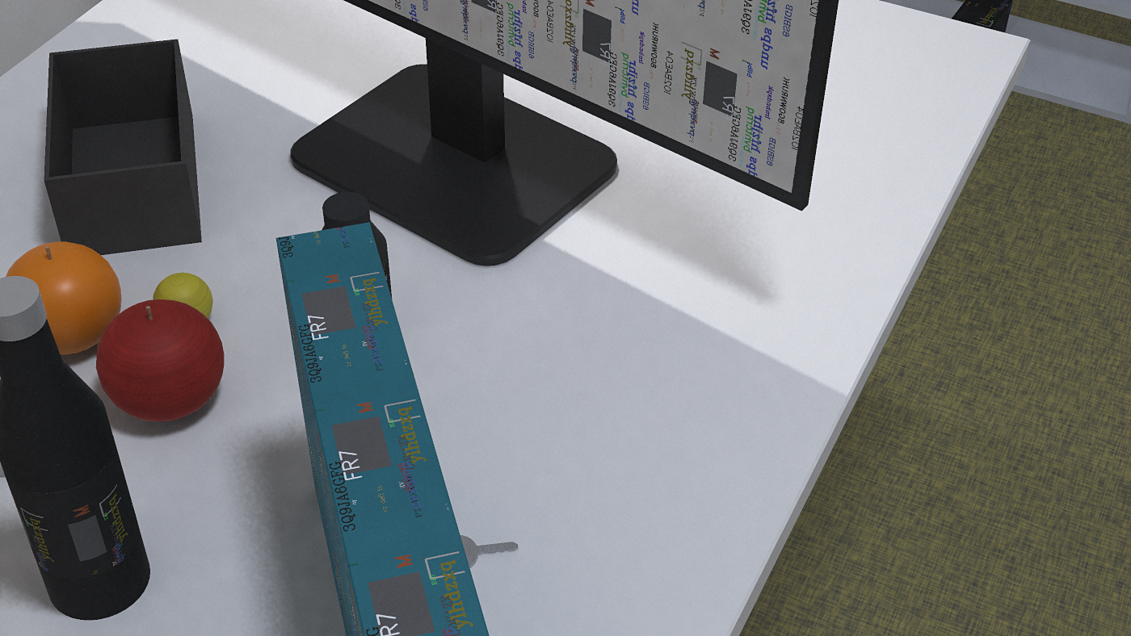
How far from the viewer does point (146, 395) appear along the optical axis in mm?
983

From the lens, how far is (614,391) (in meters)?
1.05

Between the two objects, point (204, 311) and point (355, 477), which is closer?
point (355, 477)

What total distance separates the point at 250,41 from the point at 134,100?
0.14 m

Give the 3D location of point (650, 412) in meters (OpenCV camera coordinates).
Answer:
(0.057, 0.063, 1.039)

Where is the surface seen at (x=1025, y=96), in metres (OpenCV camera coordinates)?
(0.798, -0.384, 2.706)

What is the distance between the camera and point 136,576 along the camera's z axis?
3.002 feet

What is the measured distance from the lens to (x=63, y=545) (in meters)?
0.86

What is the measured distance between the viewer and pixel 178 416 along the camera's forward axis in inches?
39.61

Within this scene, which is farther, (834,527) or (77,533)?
(834,527)

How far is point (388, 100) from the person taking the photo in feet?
4.18

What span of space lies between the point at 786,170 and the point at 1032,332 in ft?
4.54

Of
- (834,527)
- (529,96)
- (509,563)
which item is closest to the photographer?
(509,563)

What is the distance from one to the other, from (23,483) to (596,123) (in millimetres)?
593

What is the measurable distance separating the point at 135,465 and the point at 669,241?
0.42m

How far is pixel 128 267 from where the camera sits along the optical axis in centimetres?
113.9

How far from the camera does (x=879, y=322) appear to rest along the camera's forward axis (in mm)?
1104
